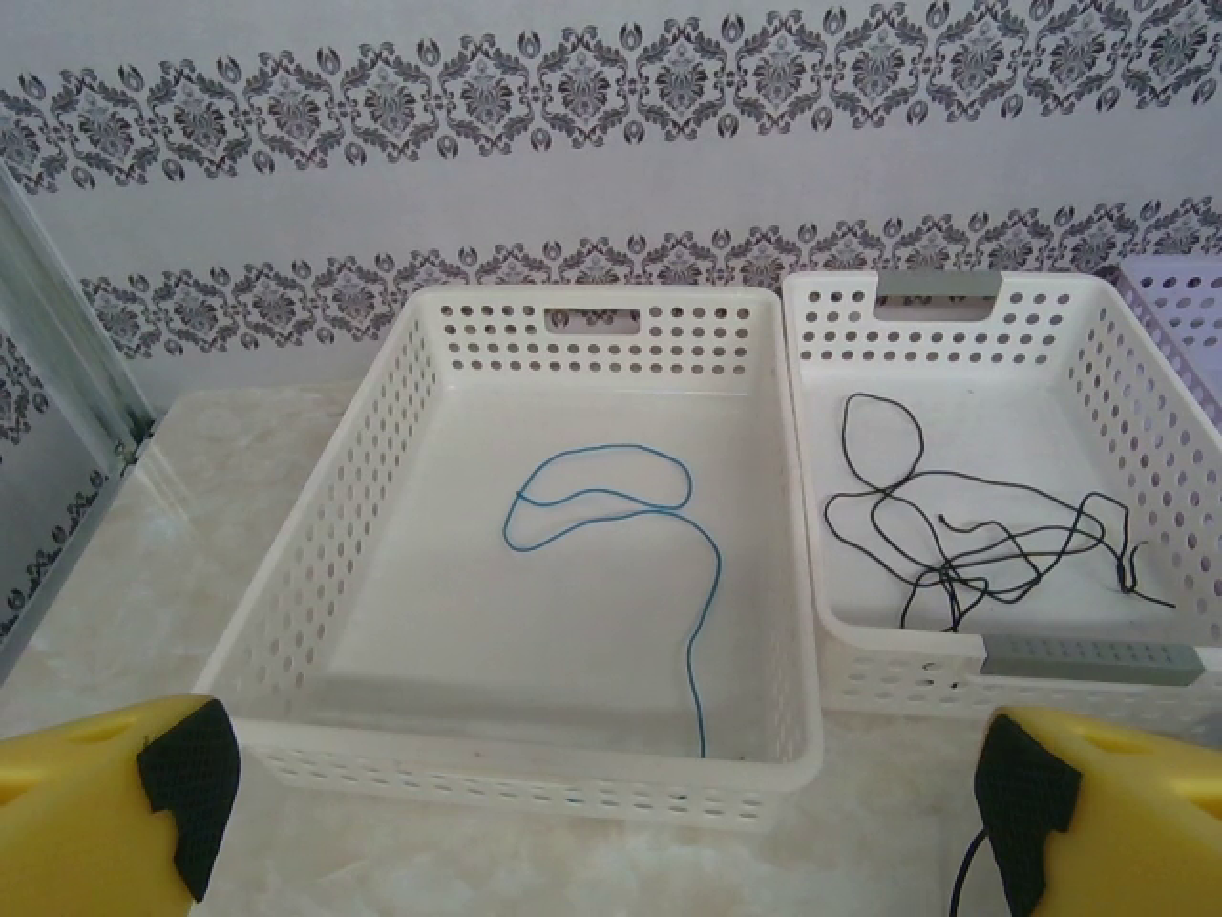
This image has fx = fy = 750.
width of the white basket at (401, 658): 253 mm.
